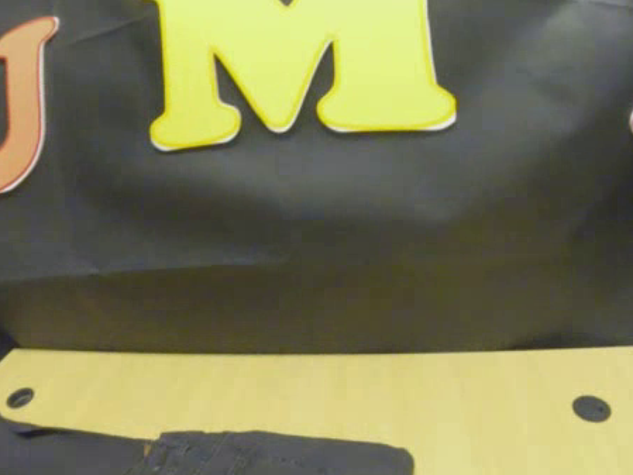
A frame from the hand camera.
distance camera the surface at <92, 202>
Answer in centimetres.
55.6 centimetres.
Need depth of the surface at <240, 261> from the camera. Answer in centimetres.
55.4 centimetres.
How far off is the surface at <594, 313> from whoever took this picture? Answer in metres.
0.551 metres.
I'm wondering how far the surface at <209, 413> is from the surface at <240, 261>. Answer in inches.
8.9 inches.
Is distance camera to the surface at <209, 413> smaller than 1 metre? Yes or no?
Yes.
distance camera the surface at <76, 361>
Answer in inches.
26.6 inches.
